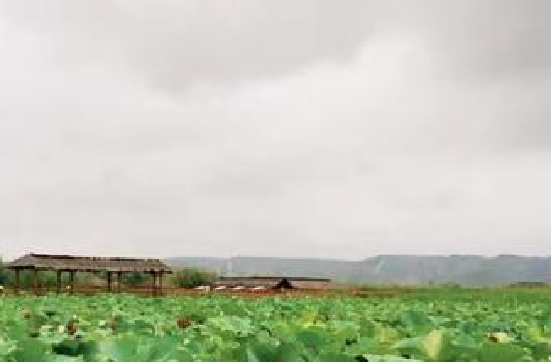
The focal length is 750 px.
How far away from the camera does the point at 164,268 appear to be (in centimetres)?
4170

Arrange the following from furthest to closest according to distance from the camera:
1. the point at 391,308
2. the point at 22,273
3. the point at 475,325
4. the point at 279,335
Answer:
the point at 22,273 > the point at 391,308 > the point at 475,325 > the point at 279,335

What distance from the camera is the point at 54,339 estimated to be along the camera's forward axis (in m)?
3.56

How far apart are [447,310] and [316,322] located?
5.81 m

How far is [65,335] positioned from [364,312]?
6373 mm

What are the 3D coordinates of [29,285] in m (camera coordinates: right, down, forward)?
(-17.70, 7.50, 52.85)

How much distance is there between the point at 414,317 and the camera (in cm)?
584

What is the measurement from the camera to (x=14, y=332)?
3.98 metres

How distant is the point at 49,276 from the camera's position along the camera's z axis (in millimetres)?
59667

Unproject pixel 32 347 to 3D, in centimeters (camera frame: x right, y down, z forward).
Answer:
(-79, 54, 238)

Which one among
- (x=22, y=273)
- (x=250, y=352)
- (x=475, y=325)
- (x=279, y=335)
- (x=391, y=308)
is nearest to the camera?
(x=250, y=352)

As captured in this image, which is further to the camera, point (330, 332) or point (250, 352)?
point (330, 332)

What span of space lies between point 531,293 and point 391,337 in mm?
39980

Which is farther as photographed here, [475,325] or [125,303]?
[125,303]

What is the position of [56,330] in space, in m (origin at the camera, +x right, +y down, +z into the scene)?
(-1.37, 0.94, 4.60)

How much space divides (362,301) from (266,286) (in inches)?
1598

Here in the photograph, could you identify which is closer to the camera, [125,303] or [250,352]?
[250,352]

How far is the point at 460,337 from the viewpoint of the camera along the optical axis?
4005mm

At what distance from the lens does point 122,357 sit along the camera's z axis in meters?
2.53

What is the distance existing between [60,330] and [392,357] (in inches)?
98.9

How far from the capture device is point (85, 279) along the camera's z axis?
227 feet

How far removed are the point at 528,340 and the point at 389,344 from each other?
4.37 feet

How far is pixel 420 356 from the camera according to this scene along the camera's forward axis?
3.21 meters
